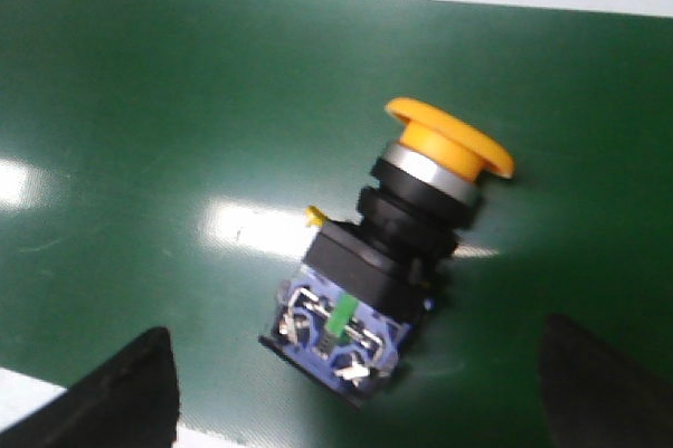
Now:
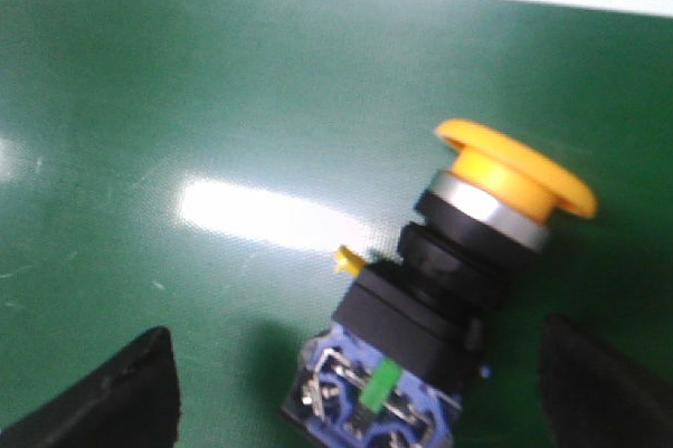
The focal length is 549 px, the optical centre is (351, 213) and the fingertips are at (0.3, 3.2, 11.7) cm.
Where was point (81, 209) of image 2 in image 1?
[102, 191]
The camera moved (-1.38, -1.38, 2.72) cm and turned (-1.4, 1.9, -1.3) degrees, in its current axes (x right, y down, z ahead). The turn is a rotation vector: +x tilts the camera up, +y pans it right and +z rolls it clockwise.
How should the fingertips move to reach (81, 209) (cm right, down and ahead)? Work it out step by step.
Match in image 1: (102, 191)
Lens distortion: small
Corrected for the turn = (102, 191) rotated by (1.4, -1.9, 1.3) degrees = (80, 171)
Parallax in y = 171 - 209 = -38 px
Pixels from centre = 171 - 213 = -42 px
Depth = (focal length * move down - pixels from centre * move ahead) / parallax = (549 * (-1.38) - (-42) * 2.72) / (-38) = (-757.62 - (-114.24)) / (-38) = -643.38 / (-38) = 16.9 cm
Right of the camera = (x - centre x) * depth / focal length = (81 - 351) * 16.9 / 549 = -8.3 cm
Down from the camera = (y - centre y) * depth / focal length = (209 - 213) * 16.9 / 549 = -0.1 cm
From the fingertips = (right, down, depth) - fingertips = (-8.3, -0.1, 16.9) - (0.3, 3.2, 11.7) = (-8.6, -3.3, 5.2) cm
Between the fingers? no
